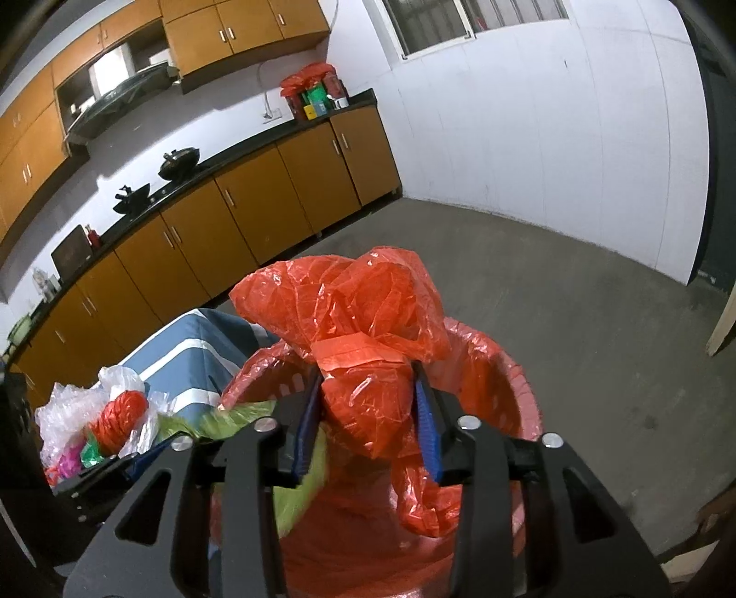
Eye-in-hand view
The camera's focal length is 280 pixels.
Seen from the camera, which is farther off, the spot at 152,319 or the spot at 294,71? the spot at 294,71
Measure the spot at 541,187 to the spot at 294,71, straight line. 2.07 meters
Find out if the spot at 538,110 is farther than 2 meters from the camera no
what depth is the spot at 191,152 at 1.36 meters
